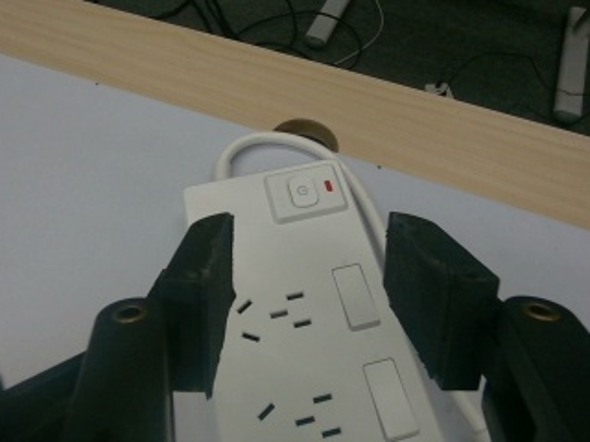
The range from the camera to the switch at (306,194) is 0.204 metres.
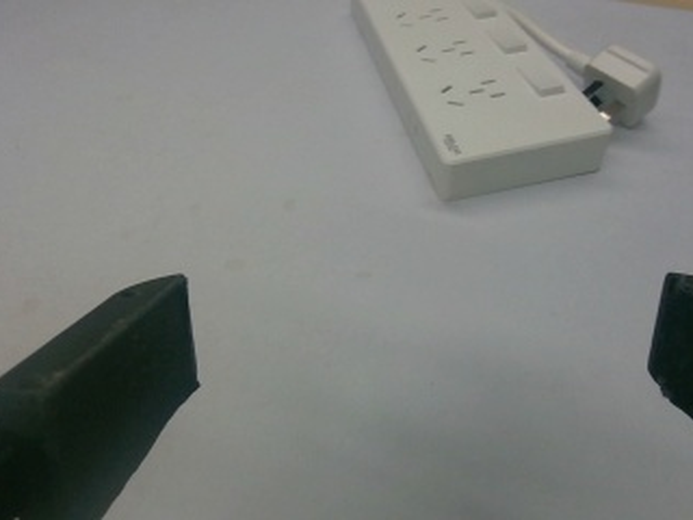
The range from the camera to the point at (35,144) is 0.292 metres.
